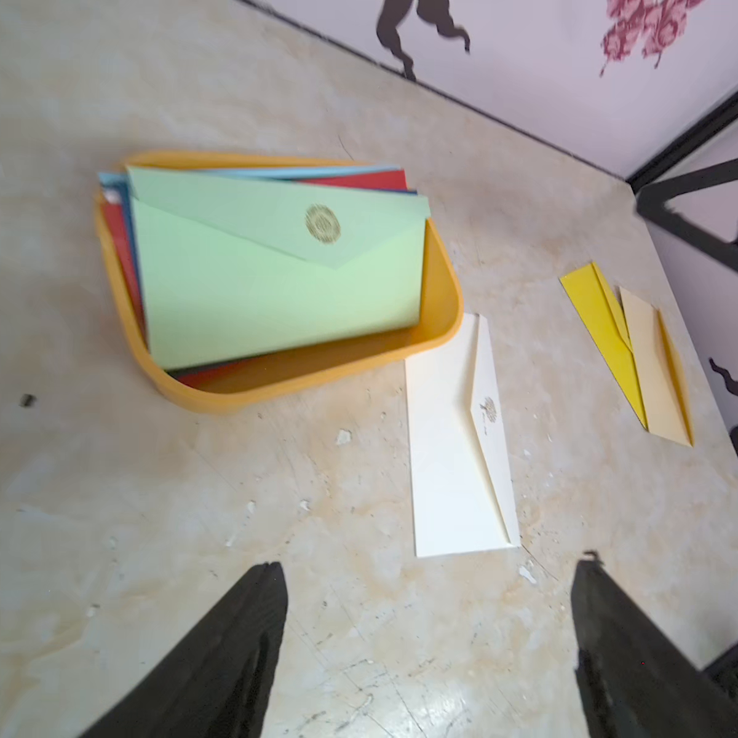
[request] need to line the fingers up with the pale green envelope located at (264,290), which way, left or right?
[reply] left
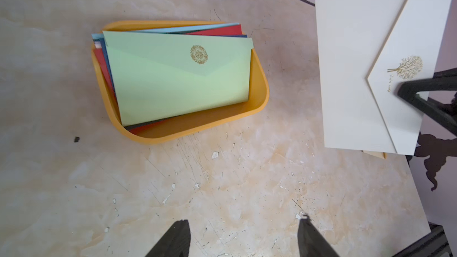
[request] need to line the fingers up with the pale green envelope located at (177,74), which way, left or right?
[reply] left
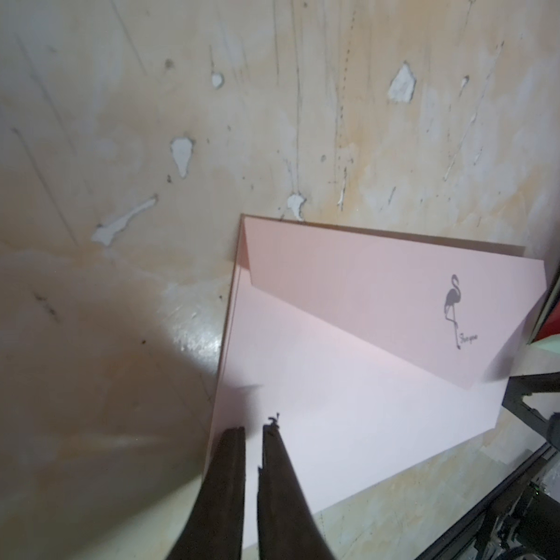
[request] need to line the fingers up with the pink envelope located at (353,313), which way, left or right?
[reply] right
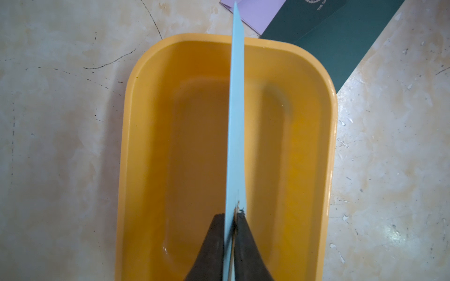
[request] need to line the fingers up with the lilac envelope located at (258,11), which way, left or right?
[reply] right
